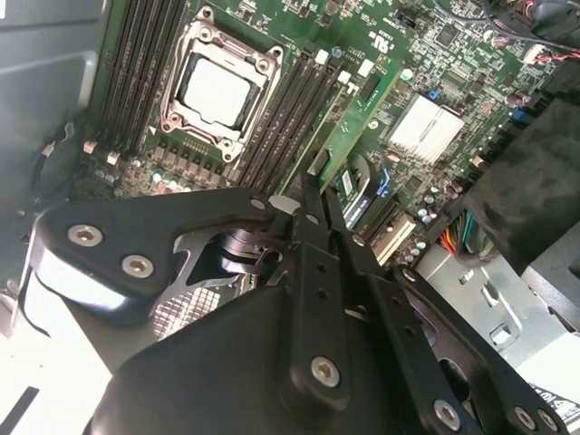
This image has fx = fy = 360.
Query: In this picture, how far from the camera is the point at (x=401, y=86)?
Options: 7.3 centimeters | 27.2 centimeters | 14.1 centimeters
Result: 27.2 centimeters
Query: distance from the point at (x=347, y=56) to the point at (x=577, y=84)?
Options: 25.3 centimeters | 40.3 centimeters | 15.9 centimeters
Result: 15.9 centimeters
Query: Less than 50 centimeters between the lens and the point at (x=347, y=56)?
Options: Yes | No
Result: Yes
